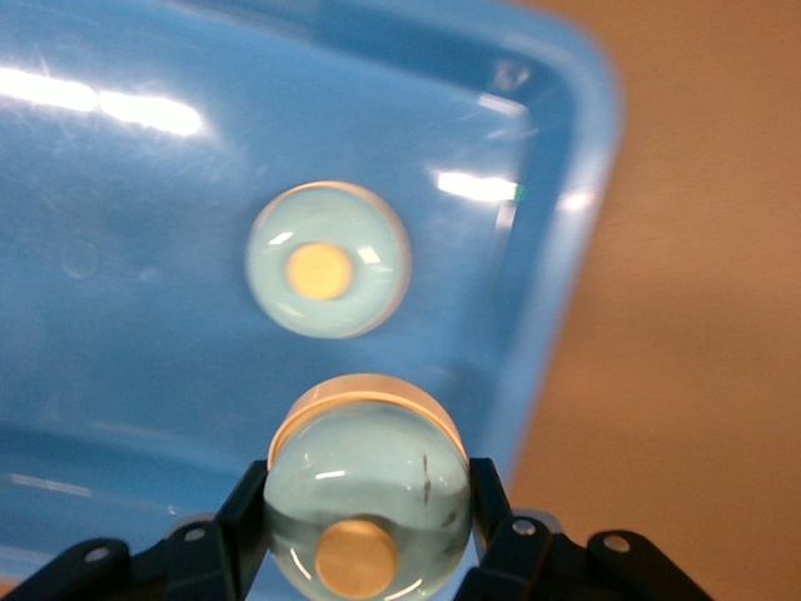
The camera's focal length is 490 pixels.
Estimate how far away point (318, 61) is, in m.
0.190
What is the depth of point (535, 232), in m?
0.190
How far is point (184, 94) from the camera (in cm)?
19.0
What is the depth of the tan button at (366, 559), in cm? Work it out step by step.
True size ~ 1.9 cm
Opposite edges: (316, 559), (397, 559)
Apparent size = 397 - 316 = 81 px
Depth = focal length * true size / apparent size = 490 * 1.9 / 81 = 11.5 cm
